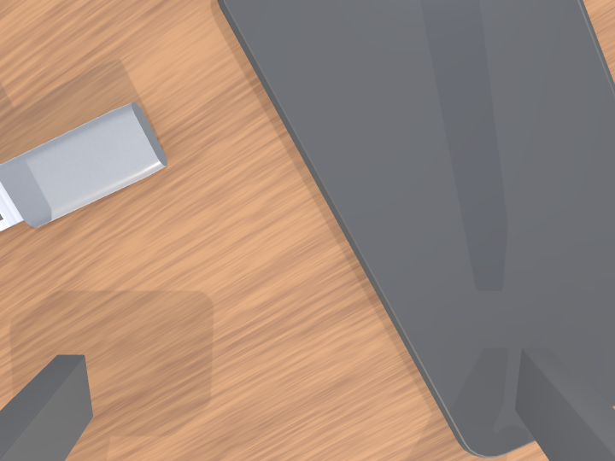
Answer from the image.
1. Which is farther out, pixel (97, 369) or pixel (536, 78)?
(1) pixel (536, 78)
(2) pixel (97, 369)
2
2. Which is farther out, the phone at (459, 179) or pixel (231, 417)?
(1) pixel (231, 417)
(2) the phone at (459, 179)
1
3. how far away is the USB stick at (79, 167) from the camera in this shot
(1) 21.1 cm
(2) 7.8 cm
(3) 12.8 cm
3
